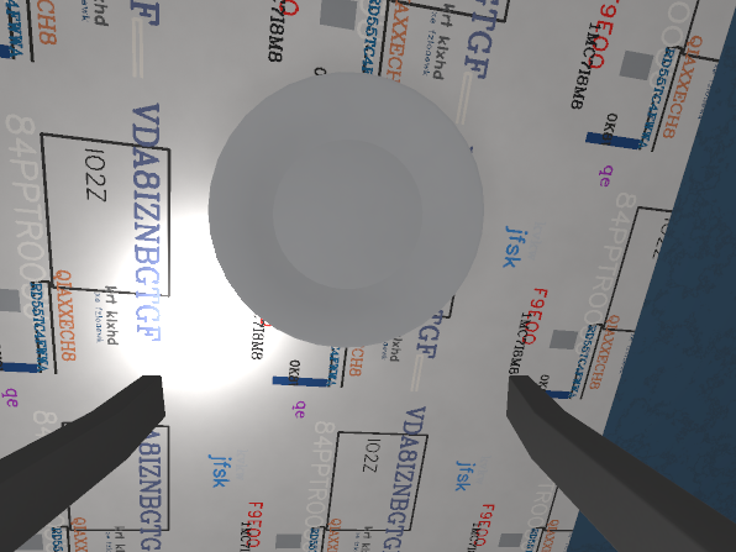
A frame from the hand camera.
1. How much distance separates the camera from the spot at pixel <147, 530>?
It's about 45.7 cm away.
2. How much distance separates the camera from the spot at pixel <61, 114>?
It's about 34.3 cm away.
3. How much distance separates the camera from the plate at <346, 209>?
It's about 38.4 cm away.
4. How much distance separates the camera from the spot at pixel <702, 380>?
It's about 163.7 cm away.
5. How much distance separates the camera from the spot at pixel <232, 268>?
It's about 36.9 cm away.
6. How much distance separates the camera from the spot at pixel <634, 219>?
It's about 42.1 cm away.
